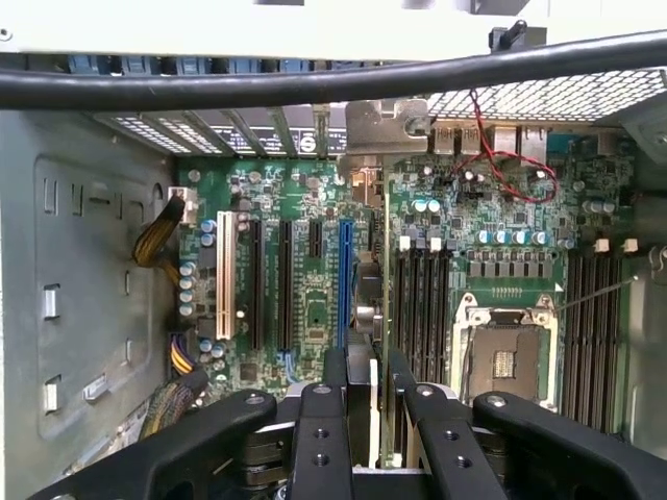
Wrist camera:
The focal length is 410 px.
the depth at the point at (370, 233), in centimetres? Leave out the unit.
28.6

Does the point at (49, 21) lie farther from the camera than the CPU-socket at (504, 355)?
Nope.

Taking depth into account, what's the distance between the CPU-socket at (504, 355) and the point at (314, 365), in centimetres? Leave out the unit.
13.6

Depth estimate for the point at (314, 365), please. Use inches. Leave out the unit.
11.4

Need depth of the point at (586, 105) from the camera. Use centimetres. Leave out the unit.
21.8

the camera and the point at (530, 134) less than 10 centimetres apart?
Nope.

